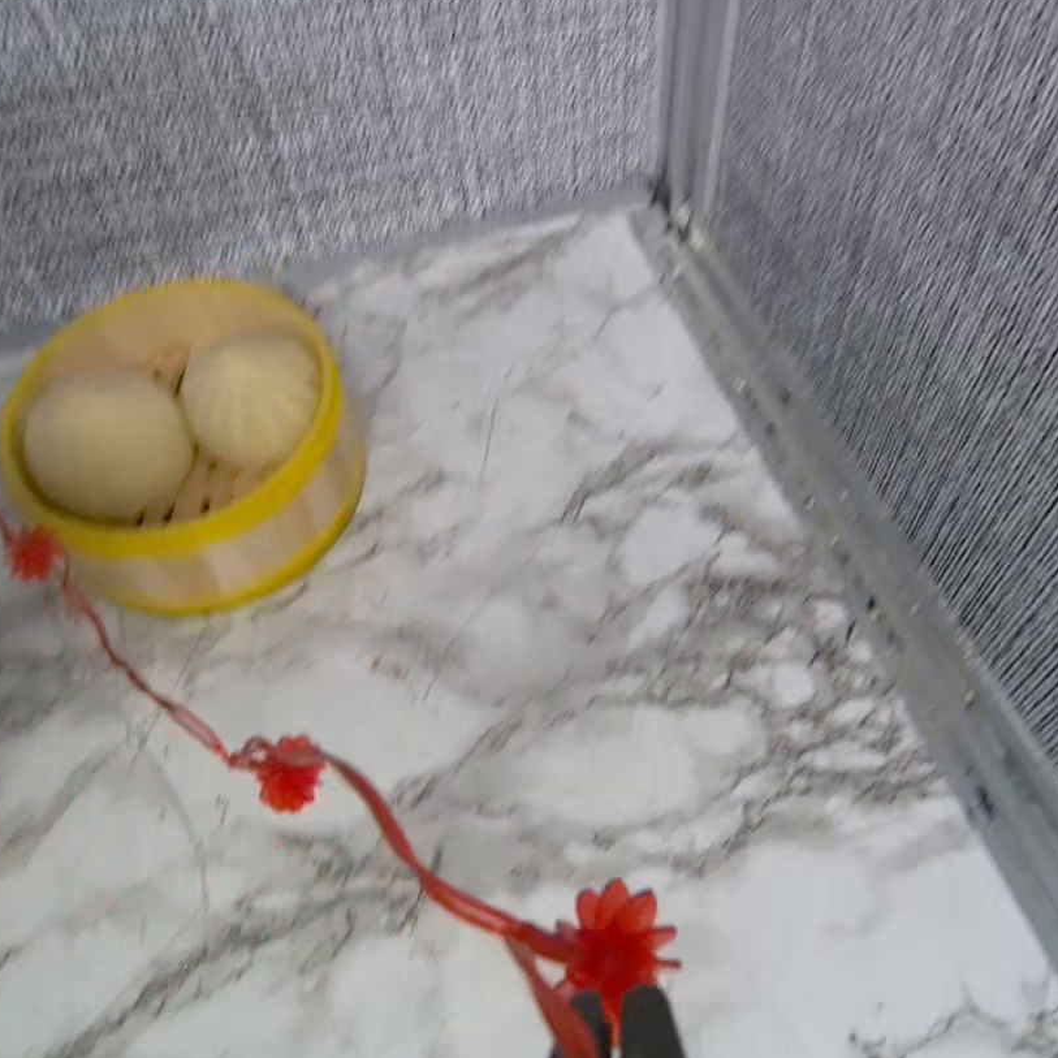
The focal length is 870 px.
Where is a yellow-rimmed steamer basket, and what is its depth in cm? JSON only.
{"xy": [217, 545], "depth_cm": 40.6}
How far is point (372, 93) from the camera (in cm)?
49.8
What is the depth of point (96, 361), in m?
0.472
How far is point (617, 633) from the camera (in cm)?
45.2
